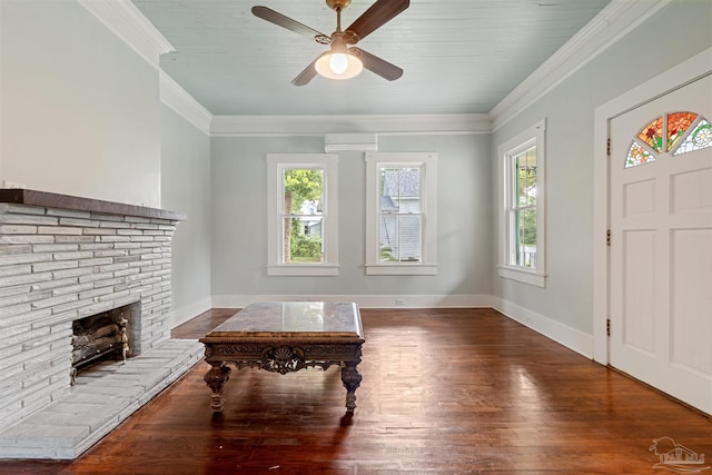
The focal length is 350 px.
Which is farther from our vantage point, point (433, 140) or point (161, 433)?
point (433, 140)

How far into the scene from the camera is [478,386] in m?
2.44

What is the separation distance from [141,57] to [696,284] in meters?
4.25

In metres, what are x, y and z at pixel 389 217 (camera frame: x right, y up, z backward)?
(0.49, 0.29, -5.11)

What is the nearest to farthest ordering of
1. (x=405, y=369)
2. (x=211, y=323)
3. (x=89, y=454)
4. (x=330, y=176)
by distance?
(x=89, y=454) < (x=405, y=369) < (x=211, y=323) < (x=330, y=176)

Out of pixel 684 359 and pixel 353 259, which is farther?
pixel 353 259

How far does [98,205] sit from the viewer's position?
215 cm

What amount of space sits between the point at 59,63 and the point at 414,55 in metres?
2.66

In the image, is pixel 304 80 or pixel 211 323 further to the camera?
pixel 211 323

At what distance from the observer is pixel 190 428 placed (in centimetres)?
191

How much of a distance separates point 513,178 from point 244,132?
3.72 metres

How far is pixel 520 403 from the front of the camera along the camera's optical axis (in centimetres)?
219

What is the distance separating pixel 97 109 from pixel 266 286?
3.12 metres

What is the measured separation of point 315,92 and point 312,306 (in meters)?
2.61

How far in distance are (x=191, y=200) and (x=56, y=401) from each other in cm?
285

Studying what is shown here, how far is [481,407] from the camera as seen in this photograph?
2135 mm

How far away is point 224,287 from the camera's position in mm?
5047

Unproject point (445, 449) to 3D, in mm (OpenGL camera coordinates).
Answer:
(439, -1043, -1725)

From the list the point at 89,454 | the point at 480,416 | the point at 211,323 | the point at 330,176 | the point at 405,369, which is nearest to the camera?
the point at 89,454

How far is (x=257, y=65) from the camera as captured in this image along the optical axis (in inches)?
134

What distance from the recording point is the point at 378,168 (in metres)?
5.03

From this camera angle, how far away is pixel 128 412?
2006 millimetres

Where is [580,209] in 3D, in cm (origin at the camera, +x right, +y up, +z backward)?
(200, 25, -314)
